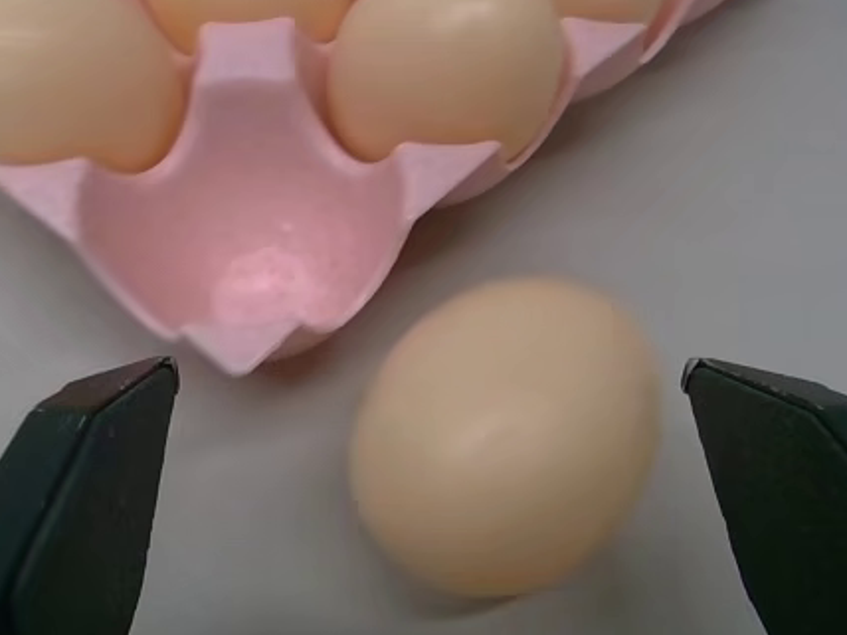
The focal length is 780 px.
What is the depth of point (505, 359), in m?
0.10
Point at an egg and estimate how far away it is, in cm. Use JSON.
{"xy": [507, 438], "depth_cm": 9.1}
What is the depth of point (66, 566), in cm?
6.6
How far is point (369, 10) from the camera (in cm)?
12.9
